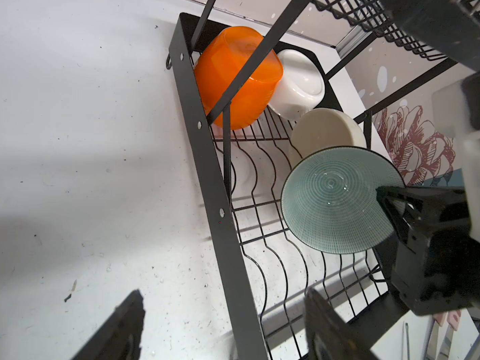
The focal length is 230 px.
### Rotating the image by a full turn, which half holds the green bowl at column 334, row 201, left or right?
right

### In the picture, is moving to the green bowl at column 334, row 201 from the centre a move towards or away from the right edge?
towards

